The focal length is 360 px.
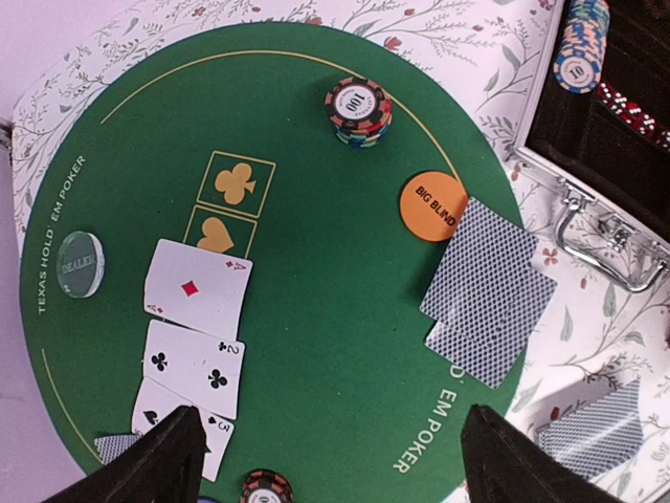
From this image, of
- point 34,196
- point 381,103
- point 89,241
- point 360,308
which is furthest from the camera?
point 34,196

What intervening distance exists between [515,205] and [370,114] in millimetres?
122

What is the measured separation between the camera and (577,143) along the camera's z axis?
217 millimetres

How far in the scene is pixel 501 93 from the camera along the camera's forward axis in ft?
0.804

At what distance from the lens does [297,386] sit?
0.781ft

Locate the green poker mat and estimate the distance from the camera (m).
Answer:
(314, 335), 0.241 m

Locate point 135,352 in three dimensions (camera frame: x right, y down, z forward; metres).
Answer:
(-0.163, 0.087, 0.257)

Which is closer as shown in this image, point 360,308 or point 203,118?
point 360,308

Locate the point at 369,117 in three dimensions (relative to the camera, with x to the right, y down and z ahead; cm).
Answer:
(2.4, -8.3, 21.8)

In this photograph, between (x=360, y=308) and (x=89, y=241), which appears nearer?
(x=360, y=308)

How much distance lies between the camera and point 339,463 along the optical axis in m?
0.227

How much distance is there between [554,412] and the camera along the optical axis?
213mm

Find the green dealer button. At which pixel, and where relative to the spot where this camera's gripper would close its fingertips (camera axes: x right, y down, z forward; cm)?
(80, 261), offset (-22.6, -3.9, 17.1)

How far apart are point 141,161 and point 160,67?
0.325 feet

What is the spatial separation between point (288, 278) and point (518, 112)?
21.9 centimetres

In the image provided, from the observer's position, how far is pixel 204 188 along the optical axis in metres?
0.264

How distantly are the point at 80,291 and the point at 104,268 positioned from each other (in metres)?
0.033

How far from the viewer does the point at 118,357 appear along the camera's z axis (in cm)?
25.8

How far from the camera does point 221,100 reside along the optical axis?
0.892 feet

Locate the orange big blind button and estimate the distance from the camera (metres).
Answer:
[433,206], 0.236 metres
